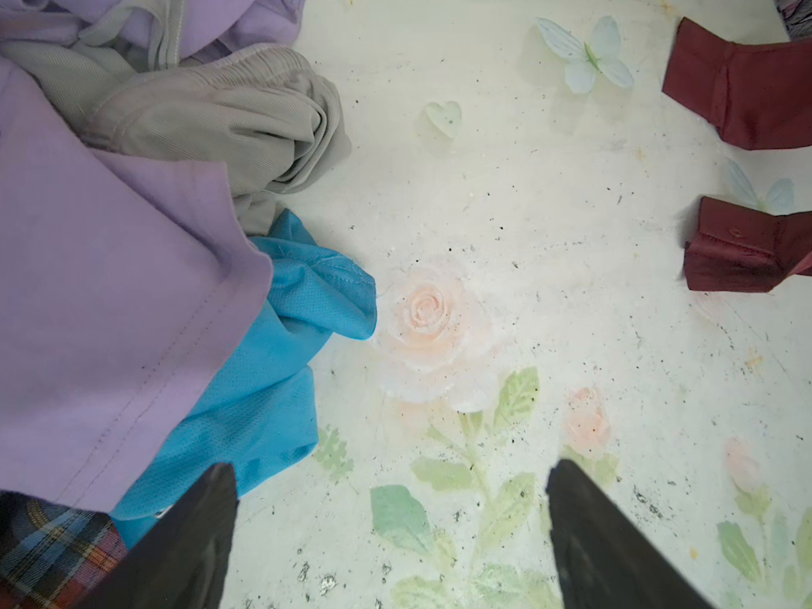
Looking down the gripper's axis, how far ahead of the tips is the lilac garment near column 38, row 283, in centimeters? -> 7.0 centimeters.
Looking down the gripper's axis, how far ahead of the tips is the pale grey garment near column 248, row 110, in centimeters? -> 16.7 centimeters.
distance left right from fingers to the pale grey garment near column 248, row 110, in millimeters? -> 74 millimeters left.
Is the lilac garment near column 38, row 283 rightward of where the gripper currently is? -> No.
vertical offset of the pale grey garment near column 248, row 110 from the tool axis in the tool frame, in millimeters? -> 49 millimeters up.
